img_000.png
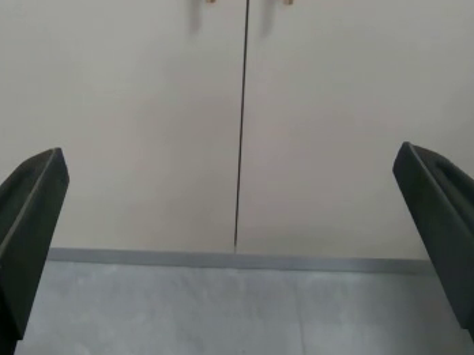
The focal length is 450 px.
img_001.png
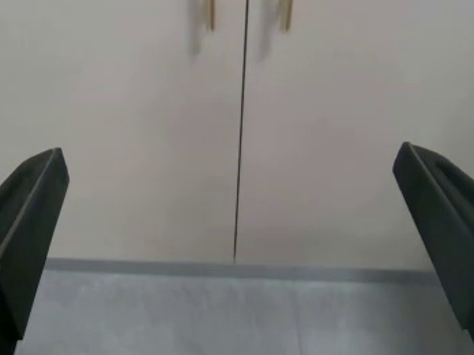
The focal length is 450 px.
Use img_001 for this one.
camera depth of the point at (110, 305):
83.8 centimetres
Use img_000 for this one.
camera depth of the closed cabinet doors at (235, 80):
54.2 centimetres
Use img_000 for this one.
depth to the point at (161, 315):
79.9 centimetres
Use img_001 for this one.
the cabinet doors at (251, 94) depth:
55.4 centimetres
